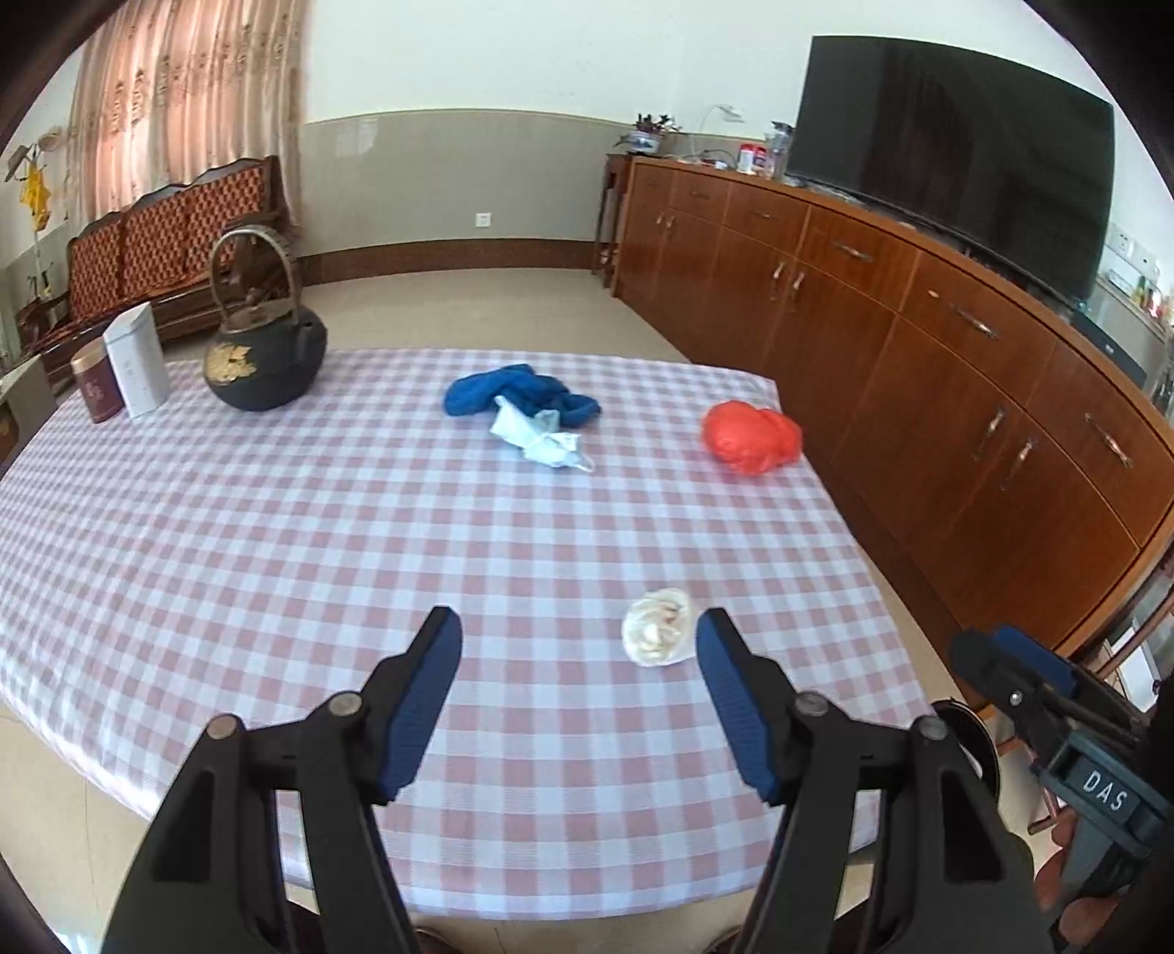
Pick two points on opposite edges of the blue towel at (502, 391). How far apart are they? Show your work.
Physical span ≈ 13.8 cm
Endpoints: (450, 386), (596, 401)
Span in the image = √((596 - 450)² + (401 - 386)²) = 147 px
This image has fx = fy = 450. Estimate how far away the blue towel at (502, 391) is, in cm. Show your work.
Depth = focal length · physical span / span in the image = 450 · 13.8 / 147 = 42.2 cm
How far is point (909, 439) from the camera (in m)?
0.803
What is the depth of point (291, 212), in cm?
166.6
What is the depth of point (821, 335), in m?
1.002
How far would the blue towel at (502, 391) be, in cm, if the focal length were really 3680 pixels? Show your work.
Depth = focal length · physical span / span in the image = 3680 · 13.8 / 147 = 345.5 cm
